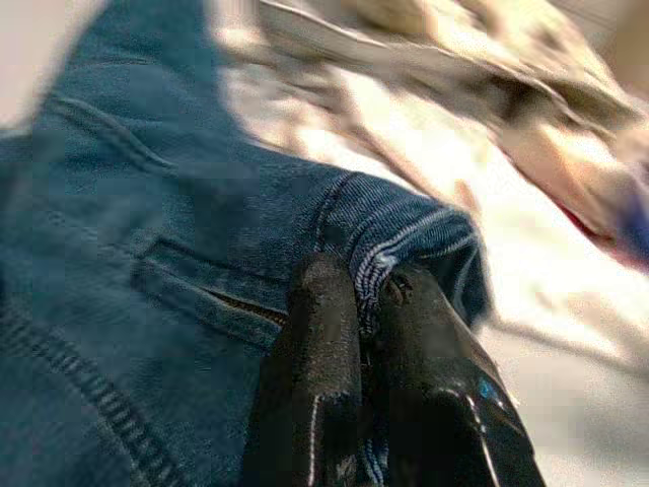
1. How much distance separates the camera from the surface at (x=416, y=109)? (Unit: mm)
Depth: 374 millimeters.
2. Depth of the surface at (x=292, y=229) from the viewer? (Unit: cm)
11.9 centimeters, roughly.
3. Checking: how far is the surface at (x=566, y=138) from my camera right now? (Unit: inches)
The depth is 14.1 inches.
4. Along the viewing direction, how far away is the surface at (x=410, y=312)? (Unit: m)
Depth: 0.071 meters.
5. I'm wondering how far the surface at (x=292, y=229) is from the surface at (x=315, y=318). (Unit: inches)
My estimate is 2.1 inches.
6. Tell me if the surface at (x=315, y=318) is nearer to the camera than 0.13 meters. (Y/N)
Y
